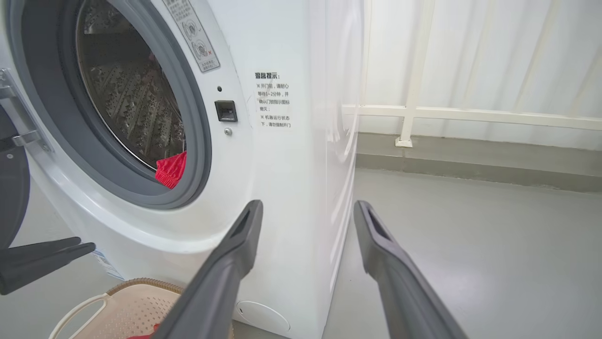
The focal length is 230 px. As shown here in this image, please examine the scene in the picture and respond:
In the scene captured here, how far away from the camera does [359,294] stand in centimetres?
52.1

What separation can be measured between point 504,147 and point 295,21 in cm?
115.7

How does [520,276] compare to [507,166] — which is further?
[507,166]

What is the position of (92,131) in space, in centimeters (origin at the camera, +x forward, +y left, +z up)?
(40.8, 37.4, 6.5)

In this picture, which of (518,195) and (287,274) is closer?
(287,274)

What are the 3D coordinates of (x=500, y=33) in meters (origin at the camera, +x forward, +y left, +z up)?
(0.763, -0.702, 0.466)

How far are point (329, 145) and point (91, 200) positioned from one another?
1.532 ft

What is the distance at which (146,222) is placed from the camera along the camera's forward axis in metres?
0.408

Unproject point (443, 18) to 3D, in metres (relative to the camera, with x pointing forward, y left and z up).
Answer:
(0.792, -0.514, 0.530)

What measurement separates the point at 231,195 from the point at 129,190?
0.217 m

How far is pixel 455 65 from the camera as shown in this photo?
849 millimetres

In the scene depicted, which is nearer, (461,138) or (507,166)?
(507,166)

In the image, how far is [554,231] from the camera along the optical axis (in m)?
0.628

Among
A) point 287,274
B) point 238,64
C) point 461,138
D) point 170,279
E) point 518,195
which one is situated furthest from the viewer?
point 461,138

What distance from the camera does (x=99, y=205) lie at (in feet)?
1.398

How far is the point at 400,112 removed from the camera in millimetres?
925

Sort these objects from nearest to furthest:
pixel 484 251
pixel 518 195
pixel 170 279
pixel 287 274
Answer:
pixel 287 274 → pixel 170 279 → pixel 484 251 → pixel 518 195

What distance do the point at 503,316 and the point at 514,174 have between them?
594mm

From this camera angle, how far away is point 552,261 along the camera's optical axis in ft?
1.795

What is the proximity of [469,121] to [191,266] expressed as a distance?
1157mm

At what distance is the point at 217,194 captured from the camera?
1.003 feet

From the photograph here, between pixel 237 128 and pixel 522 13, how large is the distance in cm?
105.7

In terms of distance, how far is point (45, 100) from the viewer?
1.103 feet
